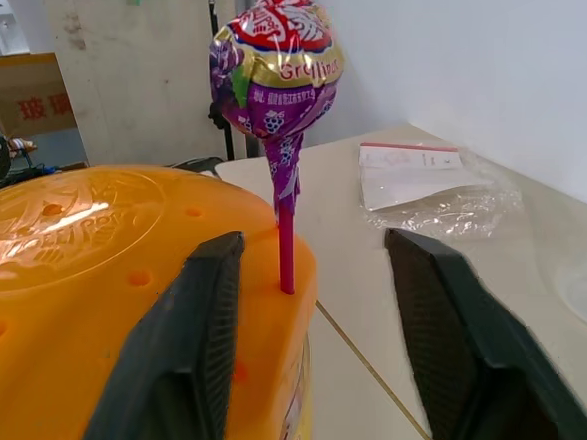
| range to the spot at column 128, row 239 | 4.8 in |
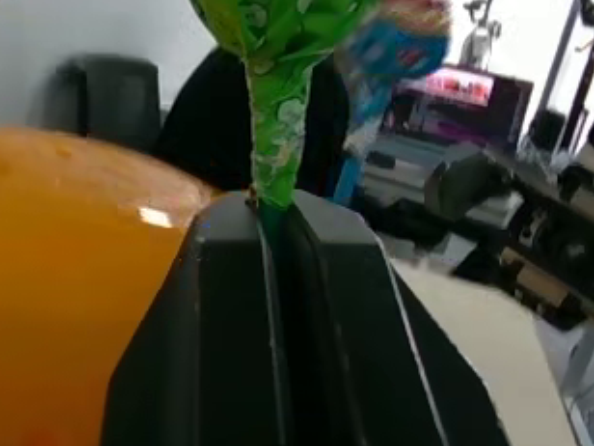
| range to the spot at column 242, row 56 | 3.7 in |
